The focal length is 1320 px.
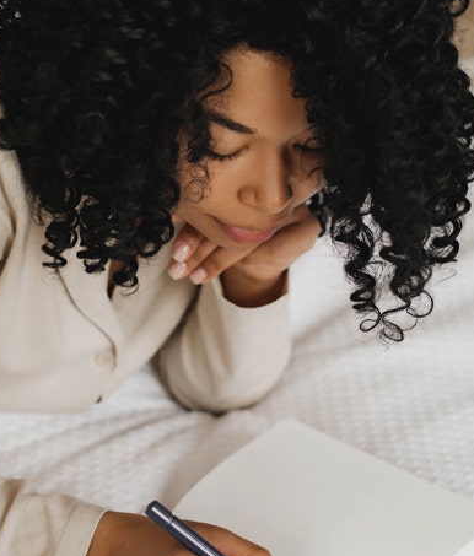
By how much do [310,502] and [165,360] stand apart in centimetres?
29

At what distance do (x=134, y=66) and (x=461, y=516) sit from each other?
1.54 ft

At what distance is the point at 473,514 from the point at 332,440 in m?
0.15

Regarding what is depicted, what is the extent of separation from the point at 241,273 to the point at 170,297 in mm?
80

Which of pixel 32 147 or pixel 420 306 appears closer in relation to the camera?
pixel 32 147

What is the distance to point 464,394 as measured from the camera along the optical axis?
1.30m

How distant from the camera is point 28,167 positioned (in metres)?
0.99

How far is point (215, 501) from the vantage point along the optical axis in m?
1.11

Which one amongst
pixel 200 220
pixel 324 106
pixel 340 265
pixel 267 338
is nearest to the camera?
pixel 324 106

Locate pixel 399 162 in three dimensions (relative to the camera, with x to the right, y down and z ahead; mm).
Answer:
(114, -81, 931)

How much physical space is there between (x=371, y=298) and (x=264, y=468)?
0.18 meters

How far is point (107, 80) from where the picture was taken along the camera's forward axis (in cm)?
90

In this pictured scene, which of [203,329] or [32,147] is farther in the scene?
[203,329]

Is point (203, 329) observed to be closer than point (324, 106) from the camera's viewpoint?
No

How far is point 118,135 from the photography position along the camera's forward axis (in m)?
0.94

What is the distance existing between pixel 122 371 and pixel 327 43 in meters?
0.48

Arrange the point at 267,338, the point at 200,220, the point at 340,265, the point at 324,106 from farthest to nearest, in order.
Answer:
the point at 340,265 > the point at 267,338 > the point at 200,220 > the point at 324,106

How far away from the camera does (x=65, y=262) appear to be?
39.9 inches

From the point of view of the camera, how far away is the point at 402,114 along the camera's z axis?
914 mm

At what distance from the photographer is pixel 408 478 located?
114 cm

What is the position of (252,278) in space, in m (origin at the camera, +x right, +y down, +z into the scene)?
(0.01, 0.00, 1.25)

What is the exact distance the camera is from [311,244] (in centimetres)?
119

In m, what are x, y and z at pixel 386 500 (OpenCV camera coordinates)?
(0.13, 0.19, 1.12)
